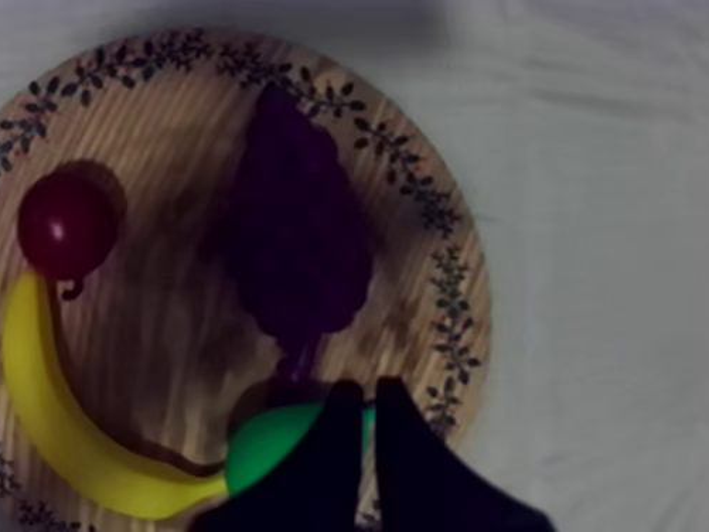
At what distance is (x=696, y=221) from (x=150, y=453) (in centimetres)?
38.6

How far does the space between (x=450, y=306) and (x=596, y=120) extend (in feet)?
0.49

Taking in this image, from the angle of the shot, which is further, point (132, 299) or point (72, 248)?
point (132, 299)

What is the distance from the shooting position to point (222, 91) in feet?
0.82

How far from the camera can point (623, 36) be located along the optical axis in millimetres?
308

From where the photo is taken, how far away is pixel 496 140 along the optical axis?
0.29m

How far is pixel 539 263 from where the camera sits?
30.9cm

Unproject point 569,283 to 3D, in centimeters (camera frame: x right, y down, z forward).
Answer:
(13.0, 1.1, 31.7)

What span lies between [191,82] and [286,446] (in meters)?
0.17

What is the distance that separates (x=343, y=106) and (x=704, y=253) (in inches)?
11.25

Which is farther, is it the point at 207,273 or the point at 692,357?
the point at 692,357

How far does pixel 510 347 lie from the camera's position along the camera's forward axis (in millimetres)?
310

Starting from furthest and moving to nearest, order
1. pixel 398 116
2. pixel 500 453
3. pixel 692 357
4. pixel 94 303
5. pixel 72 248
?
pixel 692 357
pixel 500 453
pixel 398 116
pixel 94 303
pixel 72 248

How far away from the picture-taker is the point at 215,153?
25.5 centimetres

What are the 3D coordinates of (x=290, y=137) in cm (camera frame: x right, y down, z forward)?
(-2.7, -5.5, 23.0)

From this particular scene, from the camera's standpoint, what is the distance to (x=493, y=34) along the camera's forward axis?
0.933ft

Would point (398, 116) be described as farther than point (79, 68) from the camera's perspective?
Yes

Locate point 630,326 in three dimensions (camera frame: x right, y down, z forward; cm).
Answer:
(18.4, 4.1, 33.5)

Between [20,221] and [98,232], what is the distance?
0.04 meters

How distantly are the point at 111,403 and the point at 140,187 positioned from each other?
0.358ft

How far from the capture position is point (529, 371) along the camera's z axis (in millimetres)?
316

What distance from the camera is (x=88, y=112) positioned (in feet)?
0.76

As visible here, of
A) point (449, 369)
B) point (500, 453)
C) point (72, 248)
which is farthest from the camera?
point (500, 453)
